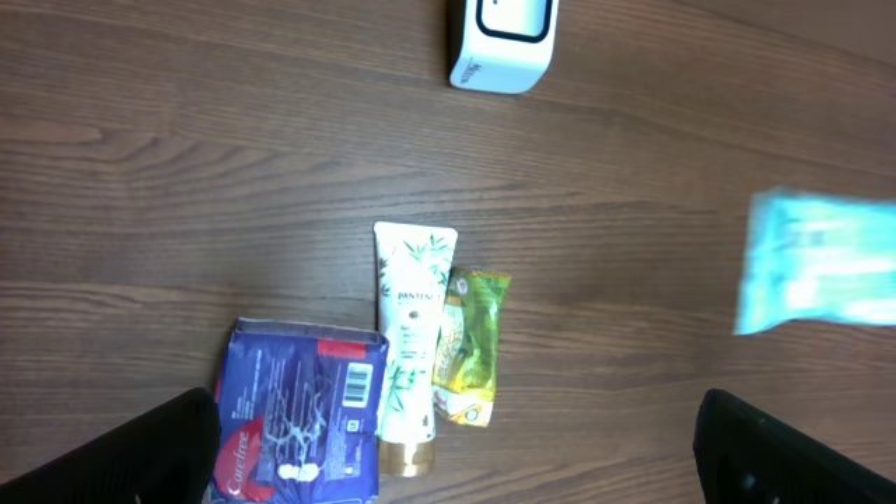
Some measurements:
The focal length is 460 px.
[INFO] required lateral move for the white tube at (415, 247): Left
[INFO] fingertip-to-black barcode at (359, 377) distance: 27.2 cm
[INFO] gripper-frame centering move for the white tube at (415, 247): Left by 3.2 cm; down by 10.4 cm
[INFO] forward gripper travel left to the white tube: 30.2 cm
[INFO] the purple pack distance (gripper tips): 27.1 cm
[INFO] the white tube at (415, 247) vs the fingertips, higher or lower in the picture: Higher
